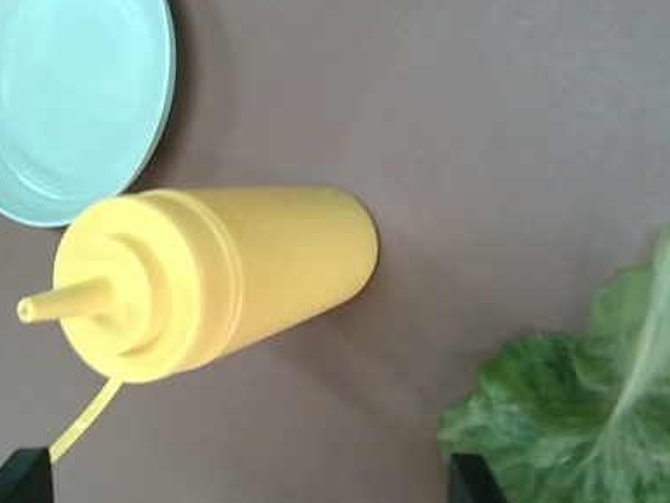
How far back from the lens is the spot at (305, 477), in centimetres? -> approximately 38.4 cm
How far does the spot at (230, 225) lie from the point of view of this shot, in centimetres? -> approximately 22.5 cm
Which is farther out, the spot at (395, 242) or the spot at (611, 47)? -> the spot at (395, 242)
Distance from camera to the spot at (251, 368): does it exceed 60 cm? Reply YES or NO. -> NO
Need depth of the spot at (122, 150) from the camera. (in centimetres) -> approximately 40.7 cm
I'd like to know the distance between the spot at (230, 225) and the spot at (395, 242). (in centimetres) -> approximately 14.1 cm
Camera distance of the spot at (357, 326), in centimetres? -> approximately 36.2 cm
